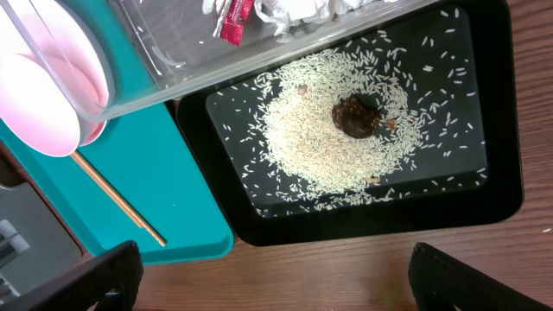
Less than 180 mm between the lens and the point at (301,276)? No
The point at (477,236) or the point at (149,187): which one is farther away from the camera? point at (149,187)
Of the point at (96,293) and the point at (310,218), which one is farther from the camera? point at (310,218)
